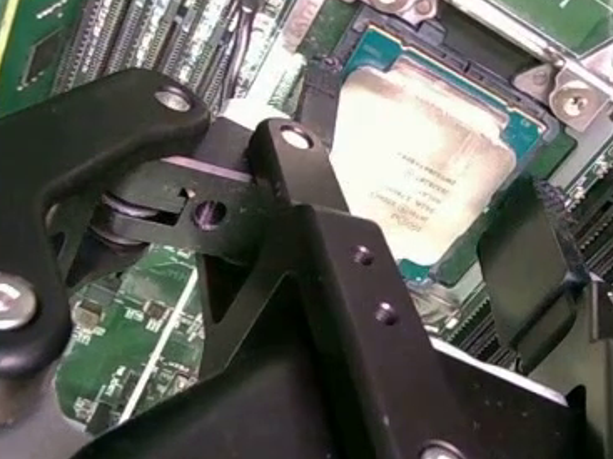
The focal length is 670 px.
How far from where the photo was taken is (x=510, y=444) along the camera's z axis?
0.254 ft

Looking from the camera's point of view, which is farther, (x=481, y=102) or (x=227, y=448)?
(x=481, y=102)

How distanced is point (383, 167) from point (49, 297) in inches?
3.72

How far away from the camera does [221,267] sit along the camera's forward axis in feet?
0.366

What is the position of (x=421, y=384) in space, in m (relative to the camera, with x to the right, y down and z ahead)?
(0.012, 0.016, 0.070)

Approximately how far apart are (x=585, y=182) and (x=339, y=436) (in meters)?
0.110

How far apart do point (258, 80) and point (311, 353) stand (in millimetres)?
85

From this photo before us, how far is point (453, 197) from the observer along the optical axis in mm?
151

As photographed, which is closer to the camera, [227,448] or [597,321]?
[227,448]

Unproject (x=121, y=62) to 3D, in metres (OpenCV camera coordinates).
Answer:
(-0.040, -0.036, 0.147)

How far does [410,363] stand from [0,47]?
8.9 centimetres

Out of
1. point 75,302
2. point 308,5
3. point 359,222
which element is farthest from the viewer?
point 75,302

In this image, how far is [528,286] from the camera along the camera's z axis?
0.127 meters

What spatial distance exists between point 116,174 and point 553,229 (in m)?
0.083

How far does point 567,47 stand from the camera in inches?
5.28

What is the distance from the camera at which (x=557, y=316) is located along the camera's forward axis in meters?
0.116

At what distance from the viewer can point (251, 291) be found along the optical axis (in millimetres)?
99

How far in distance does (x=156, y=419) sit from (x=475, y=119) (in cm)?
9.9

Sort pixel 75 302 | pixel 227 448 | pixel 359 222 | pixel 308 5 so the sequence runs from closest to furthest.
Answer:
pixel 227 448
pixel 359 222
pixel 308 5
pixel 75 302

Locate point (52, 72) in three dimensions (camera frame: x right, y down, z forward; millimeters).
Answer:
(-54, -34, 146)

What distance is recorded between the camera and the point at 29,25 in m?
0.121

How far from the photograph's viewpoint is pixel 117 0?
0.456 ft
